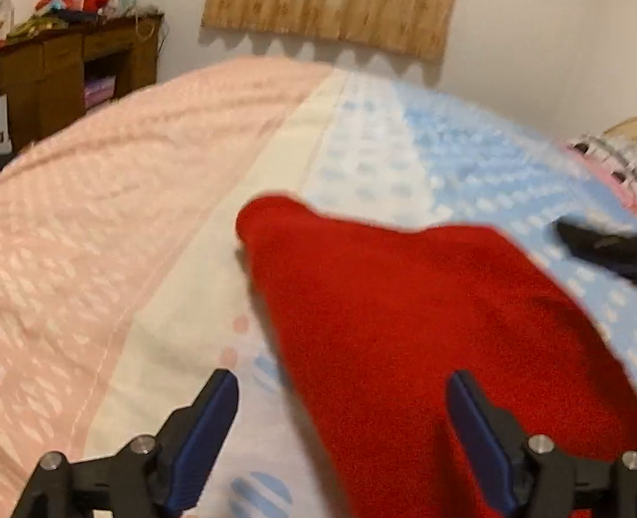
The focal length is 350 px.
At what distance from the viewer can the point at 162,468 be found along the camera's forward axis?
0.201 feet

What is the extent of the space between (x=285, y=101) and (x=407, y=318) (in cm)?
55.2

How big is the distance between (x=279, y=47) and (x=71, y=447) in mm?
2221

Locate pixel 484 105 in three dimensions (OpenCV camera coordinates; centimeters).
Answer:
(105.1, -101.2, 189.1)

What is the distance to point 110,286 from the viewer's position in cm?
19.9

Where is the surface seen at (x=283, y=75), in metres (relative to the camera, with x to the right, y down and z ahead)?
(-0.101, -0.502, 0.846)

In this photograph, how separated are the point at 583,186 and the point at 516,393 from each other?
2.644ft

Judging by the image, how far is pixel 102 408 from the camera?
139 millimetres

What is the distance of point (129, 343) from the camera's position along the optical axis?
17.1 centimetres

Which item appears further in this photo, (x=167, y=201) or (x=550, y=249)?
(x=550, y=249)

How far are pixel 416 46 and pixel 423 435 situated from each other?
214.3cm

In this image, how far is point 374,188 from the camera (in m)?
0.385

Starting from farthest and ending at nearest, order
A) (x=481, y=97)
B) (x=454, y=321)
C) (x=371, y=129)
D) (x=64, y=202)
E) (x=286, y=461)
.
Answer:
(x=481, y=97) > (x=371, y=129) > (x=64, y=202) > (x=454, y=321) > (x=286, y=461)

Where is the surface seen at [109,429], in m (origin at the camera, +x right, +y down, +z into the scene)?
(-0.105, 0.081, 0.133)

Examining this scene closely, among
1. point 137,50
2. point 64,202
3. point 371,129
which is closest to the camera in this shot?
point 64,202

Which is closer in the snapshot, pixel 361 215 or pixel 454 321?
pixel 454 321

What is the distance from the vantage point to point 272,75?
829mm

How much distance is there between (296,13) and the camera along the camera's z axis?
1.654 m

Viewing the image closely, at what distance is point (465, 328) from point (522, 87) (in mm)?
2316

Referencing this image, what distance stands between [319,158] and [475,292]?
0.282 meters

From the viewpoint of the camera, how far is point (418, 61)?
5.937ft

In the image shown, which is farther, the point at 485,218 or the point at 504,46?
the point at 504,46

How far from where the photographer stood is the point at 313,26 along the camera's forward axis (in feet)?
5.539
